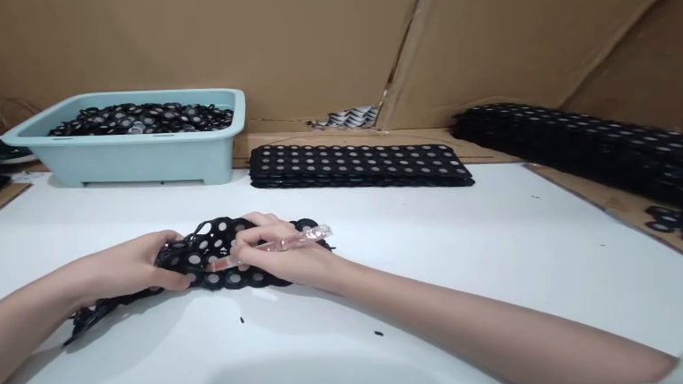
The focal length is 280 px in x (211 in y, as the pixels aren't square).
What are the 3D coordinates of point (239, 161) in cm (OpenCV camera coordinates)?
(-17.3, -7.2, 46.7)

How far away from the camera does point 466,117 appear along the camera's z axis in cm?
62.5

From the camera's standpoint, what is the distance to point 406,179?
1.522 feet

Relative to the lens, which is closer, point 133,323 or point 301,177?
point 133,323

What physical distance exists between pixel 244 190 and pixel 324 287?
22.7cm

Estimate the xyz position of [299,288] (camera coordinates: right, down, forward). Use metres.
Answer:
(-0.040, 0.122, 0.273)

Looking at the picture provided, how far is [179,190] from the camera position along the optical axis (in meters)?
0.37

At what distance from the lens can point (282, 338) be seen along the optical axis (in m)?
0.23

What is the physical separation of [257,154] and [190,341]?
344 mm

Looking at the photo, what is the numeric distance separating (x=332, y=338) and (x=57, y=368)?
0.22m

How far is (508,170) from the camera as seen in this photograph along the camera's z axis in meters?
0.55

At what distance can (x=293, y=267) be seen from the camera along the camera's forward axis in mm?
229

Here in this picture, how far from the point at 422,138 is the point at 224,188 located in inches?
16.02

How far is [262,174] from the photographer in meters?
0.41

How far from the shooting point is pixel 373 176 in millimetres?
448

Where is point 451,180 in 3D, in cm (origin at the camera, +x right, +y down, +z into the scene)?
(14.3, -2.3, 48.3)

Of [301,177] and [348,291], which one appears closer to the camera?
[348,291]

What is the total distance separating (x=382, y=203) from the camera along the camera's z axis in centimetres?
42.1

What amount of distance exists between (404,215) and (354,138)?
262mm

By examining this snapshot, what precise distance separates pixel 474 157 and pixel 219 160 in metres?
0.42
